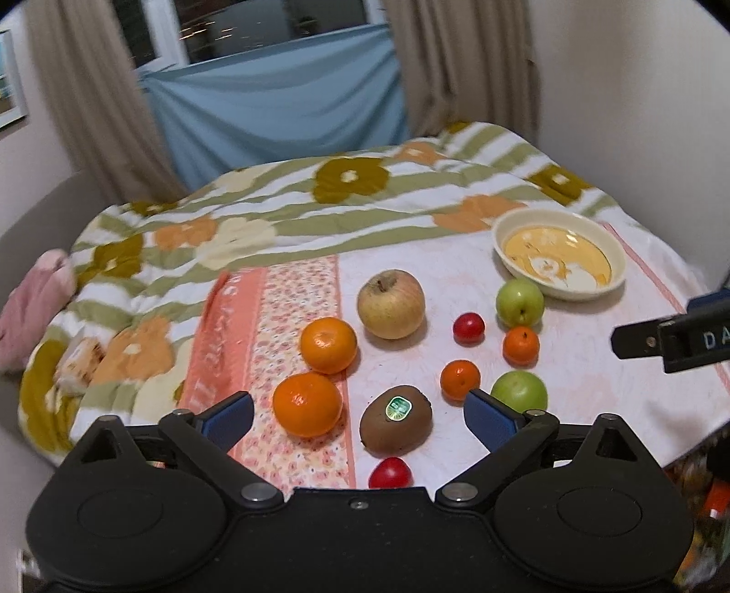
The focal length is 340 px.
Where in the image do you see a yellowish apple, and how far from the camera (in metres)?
(390, 310), 0.331 metres

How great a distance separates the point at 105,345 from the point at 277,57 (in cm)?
133.2

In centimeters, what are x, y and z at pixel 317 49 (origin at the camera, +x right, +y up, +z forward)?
(-18.4, 118.3, 115.2)

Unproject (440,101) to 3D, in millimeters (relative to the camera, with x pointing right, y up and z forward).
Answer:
(324, 857, 1132)

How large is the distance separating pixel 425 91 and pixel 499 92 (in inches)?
15.03

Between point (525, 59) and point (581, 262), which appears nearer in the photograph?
point (581, 262)

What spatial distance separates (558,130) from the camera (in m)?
1.15

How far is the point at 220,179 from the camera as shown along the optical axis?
50.12 inches

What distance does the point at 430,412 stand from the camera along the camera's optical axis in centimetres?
27.6

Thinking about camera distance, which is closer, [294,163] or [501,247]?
[501,247]

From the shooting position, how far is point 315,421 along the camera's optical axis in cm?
27.8

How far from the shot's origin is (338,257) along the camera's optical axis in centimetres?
49.6

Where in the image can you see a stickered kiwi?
[395, 426]

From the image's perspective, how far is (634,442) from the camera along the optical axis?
68mm

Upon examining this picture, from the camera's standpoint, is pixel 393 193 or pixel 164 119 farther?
pixel 164 119

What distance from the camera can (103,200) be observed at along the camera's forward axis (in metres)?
1.23

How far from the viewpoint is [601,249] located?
401 mm

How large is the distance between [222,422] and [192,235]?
1.04 m

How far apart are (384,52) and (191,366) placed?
1549 mm
